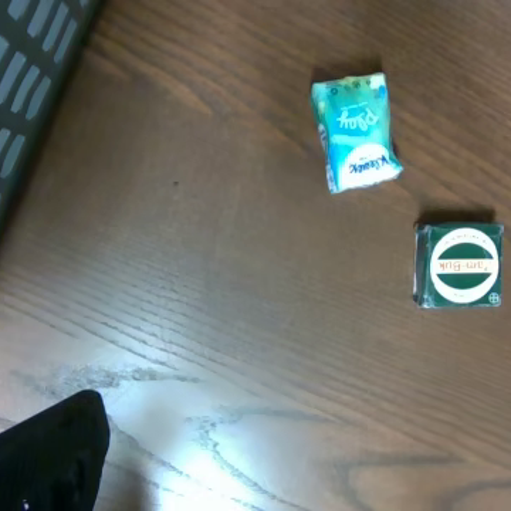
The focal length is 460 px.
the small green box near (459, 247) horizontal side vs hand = right
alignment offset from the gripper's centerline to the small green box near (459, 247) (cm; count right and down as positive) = 10.0, 7.3
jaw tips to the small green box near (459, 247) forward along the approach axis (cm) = 24.0
